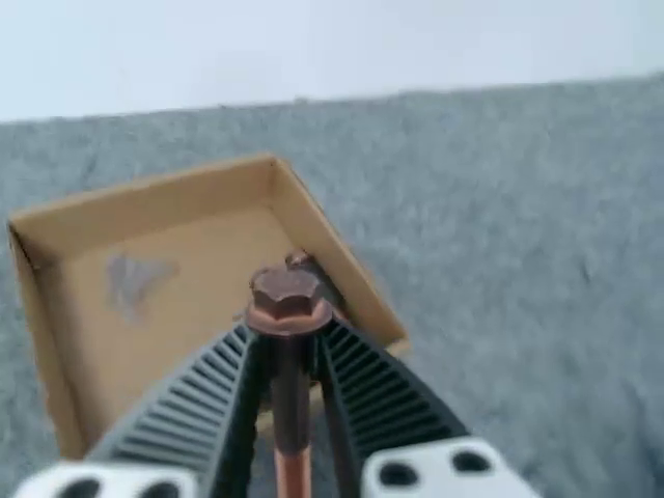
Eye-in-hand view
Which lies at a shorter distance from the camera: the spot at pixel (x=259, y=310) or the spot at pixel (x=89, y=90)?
the spot at pixel (x=259, y=310)
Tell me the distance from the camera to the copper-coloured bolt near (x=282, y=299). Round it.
11cm
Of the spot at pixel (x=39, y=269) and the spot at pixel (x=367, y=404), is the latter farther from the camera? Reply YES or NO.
NO
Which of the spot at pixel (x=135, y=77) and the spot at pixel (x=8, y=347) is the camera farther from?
the spot at pixel (x=135, y=77)
